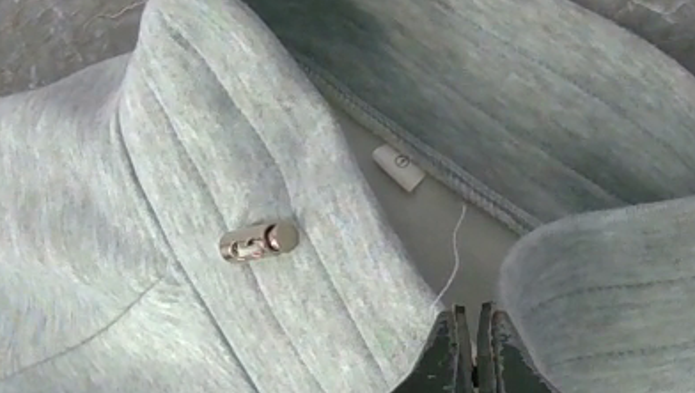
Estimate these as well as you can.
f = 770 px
Input: Point x=671, y=7 vs point x=0, y=30, which is nearer the lens?
Output: point x=671, y=7
Input: How far are point x=80, y=275 and point x=419, y=151 from each other, in cm?
Output: 12.6
Input: How much distance separates the camera from point x=419, y=151, in cm?
Output: 26.9
Input: What is the range offset of point x=80, y=275 behind point x=678, y=77, in cm?
Output: 7.5
